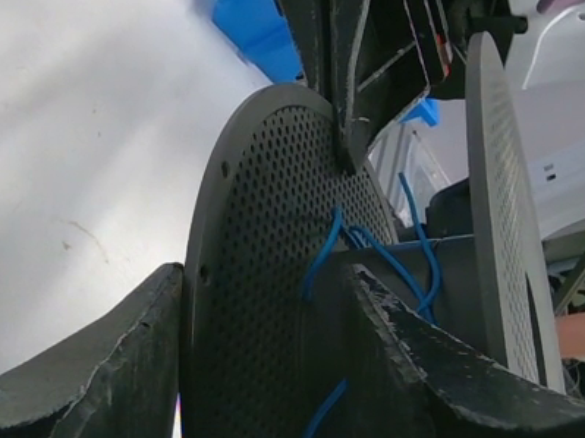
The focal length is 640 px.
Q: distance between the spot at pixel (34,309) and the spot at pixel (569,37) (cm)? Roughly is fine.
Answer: Best guess: 35cm.
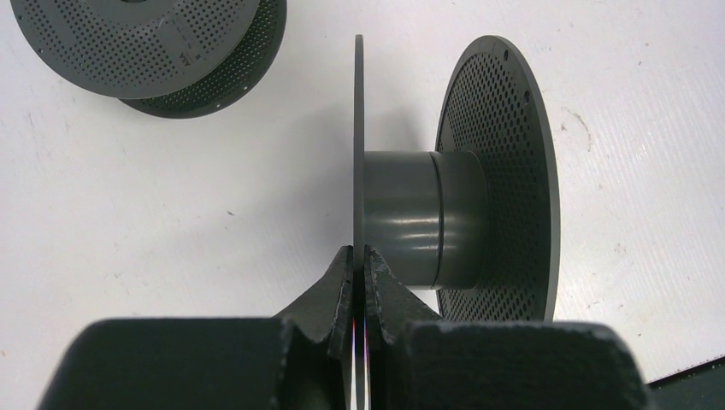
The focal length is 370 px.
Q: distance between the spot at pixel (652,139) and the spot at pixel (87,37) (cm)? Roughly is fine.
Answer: Best guess: 46cm.
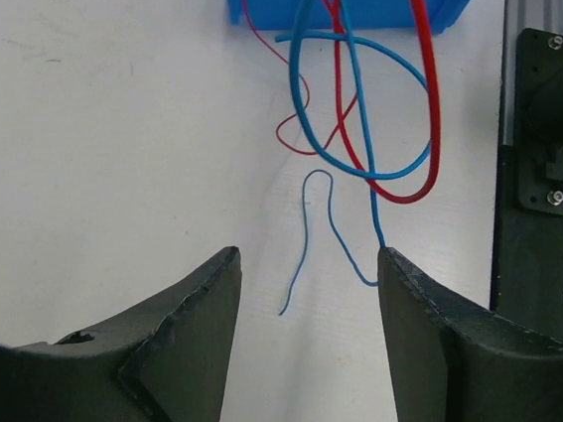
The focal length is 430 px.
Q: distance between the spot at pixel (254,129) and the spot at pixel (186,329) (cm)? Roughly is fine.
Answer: Best guess: 32cm.
